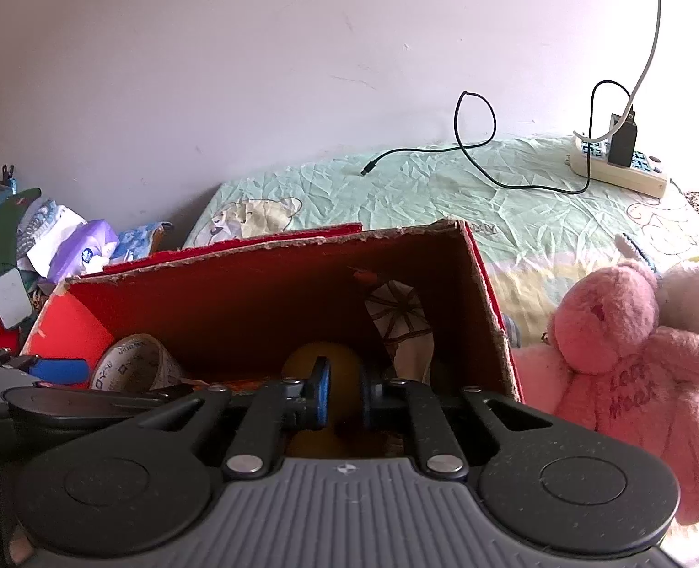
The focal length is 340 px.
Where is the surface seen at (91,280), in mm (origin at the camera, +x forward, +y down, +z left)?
(198, -2, 189)

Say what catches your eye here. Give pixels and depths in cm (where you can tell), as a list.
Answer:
- patterned cloth (404, 323): 19.6 cm
- upright yellow rubber bulb (302, 361): 21.4 cm
- brown tape roll (135, 361): 26.0 cm
- red cardboard box (256, 304): 21.0 cm
- black cable (477, 139)
- power strip (621, 172): 35.1 cm

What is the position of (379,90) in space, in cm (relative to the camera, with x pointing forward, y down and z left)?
(46.8, -30.0, -4.7)

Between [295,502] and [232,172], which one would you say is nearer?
[295,502]

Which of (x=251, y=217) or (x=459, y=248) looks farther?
(x=251, y=217)

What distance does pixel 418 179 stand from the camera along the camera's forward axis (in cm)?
45.4

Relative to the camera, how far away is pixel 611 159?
0.351 meters

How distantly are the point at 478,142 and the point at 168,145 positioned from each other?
54.9cm

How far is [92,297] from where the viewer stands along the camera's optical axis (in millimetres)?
213

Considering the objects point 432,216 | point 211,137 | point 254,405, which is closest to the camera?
point 254,405

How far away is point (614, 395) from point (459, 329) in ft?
0.325

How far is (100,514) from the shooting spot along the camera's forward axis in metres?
0.032

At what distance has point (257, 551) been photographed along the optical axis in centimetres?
3.3

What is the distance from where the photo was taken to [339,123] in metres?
0.508

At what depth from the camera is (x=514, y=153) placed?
0.467 meters

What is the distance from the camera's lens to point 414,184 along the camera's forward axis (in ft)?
1.465

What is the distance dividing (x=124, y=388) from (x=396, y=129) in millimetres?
520

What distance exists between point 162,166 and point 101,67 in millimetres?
243
